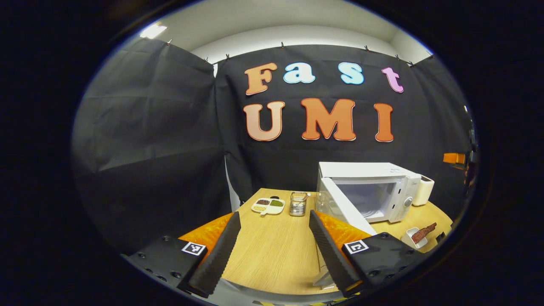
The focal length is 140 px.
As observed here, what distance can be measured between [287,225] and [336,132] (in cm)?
68.6

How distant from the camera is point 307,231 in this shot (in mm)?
454

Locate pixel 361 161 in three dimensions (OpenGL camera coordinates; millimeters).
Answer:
(608, -43, -784)

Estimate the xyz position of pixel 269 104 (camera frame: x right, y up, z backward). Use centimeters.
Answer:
(-1.8, 42.6, -92.9)

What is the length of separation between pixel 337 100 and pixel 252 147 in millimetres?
744

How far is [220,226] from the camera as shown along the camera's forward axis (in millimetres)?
108

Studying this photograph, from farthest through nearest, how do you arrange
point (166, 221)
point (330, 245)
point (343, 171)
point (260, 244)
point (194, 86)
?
1. point (194, 86)
2. point (166, 221)
3. point (343, 171)
4. point (260, 244)
5. point (330, 245)

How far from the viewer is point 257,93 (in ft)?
3.132

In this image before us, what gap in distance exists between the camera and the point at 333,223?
0.107 m

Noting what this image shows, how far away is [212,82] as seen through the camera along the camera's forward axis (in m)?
1.042

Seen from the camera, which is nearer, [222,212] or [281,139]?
[281,139]

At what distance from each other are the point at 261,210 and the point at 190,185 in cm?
50.3

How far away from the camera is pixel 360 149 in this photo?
77.3 centimetres

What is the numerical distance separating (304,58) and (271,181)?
1180 millimetres

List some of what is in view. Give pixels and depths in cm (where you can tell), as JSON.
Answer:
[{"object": "small white dish", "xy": [409, 241]}, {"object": "wooden table", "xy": [272, 250], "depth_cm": 35.1}, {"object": "small wire basket", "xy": [298, 204]}, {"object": "white microwave", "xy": [369, 187]}]

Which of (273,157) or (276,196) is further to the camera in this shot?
(273,157)

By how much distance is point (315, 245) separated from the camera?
0.361 meters

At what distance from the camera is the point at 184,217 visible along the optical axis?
0.664 meters
